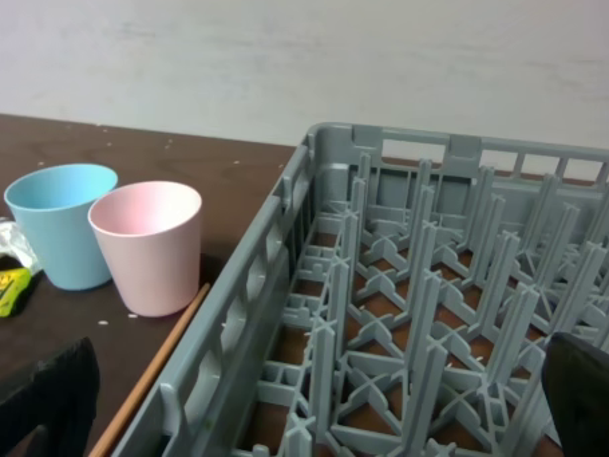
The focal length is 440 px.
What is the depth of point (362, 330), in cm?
30.3
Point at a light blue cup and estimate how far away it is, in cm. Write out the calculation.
Position in the image: (51, 196)
Opposite edges: (54, 285), (62, 167)
Apparent size = √((62 − 54)² + (285 − 167)²) = 118 px
Real size ≈ 9.5 cm
Depth = focal length × real size ÷ apparent size = 440 × 9.5 ÷ 118 = 35.4 cm
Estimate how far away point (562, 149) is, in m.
0.403
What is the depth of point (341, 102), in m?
0.590
